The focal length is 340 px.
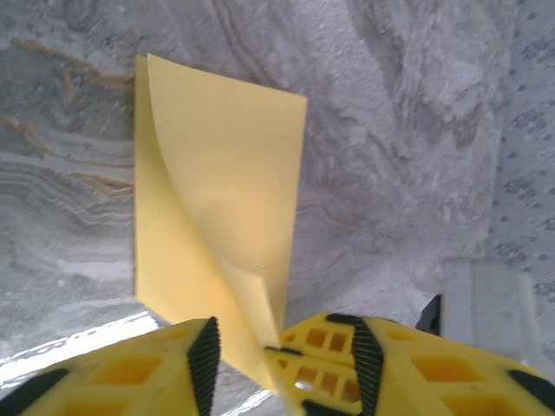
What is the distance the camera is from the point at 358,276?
0.279 metres

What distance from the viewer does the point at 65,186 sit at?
11.9 cm

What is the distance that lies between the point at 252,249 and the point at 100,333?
8.2cm

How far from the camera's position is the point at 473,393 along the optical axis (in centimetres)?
5.6

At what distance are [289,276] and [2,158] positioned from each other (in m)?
0.155

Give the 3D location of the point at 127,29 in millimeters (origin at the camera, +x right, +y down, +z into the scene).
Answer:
(-58, -67, 126)

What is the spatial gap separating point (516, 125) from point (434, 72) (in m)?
0.363

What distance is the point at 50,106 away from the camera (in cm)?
11.2

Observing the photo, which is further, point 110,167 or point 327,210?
point 327,210

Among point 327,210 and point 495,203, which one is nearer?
point 327,210

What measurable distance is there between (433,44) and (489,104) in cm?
23.2

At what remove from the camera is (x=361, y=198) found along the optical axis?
10.47 inches

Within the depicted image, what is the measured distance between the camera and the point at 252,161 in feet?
0.586

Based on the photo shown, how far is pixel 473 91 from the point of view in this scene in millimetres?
432

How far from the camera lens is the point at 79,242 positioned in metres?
0.124

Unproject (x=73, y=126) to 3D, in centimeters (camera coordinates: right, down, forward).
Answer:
(-7.3, -2.9, 11.8)

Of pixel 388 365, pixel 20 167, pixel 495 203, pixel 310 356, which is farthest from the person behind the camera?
pixel 495 203

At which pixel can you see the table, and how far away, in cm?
[399,130], 29.7 cm
